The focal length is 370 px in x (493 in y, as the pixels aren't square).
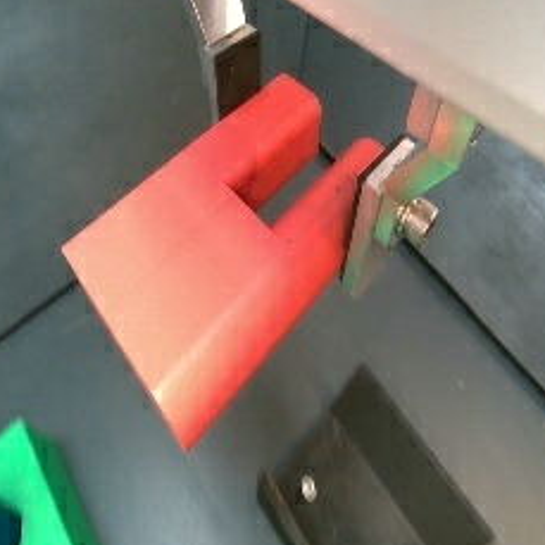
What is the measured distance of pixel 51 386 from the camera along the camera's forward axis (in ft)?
0.98

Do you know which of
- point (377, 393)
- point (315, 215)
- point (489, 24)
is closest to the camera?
point (489, 24)

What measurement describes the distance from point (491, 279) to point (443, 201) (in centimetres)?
6.8

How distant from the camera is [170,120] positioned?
355mm

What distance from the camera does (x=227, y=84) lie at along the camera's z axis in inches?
6.03

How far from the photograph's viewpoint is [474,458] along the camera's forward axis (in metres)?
0.30

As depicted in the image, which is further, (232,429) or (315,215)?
(232,429)

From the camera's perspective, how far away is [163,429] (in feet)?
0.96

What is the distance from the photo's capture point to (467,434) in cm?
30.4

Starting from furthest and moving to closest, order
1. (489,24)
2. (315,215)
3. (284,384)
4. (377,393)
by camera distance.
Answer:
(284,384), (377,393), (315,215), (489,24)

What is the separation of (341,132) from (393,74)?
6.5 cm

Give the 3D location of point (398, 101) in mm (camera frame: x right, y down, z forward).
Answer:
(125, -127, 370)

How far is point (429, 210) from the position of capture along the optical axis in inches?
4.38

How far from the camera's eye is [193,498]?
0.27 m

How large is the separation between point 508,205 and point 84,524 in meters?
0.39

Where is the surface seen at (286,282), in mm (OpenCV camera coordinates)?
(5, 2, 121)

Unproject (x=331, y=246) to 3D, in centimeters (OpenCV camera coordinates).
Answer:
(2.1, -0.7, 13.3)

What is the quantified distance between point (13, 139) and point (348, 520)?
0.34 metres

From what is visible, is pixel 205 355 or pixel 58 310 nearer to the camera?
pixel 205 355

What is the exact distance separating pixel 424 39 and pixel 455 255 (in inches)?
12.54

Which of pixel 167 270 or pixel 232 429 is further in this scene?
pixel 232 429

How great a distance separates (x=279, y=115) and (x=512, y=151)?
0.878 ft

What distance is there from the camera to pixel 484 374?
0.33 meters
